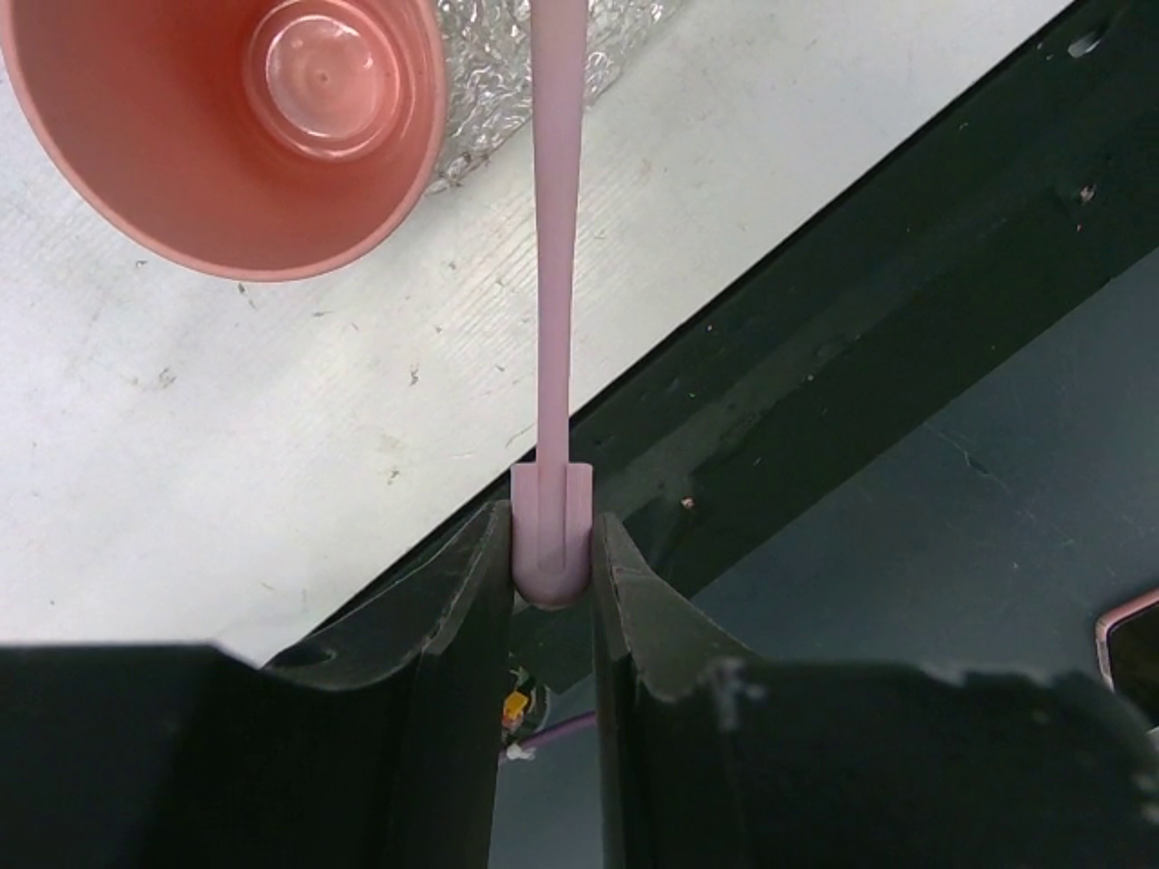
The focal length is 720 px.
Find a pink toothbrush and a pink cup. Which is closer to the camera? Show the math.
Pink toothbrush: at (549, 487), depth ~ 13.6 cm
Pink cup: at (256, 136), depth ~ 25.7 cm
Depths: 13.6 < 25.7
Closer: pink toothbrush
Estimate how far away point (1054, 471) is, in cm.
42.2
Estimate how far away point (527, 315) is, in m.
0.32
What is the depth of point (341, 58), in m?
0.26
